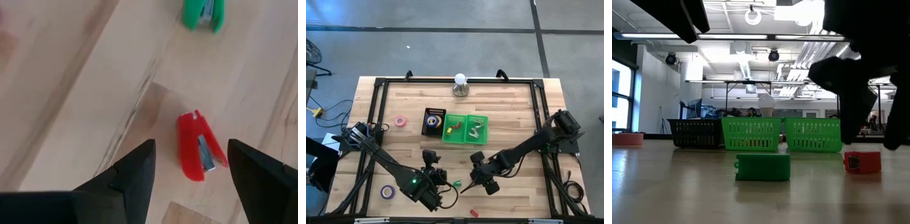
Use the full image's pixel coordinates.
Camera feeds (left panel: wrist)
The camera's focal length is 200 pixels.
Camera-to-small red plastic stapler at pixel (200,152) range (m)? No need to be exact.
0.11 meters
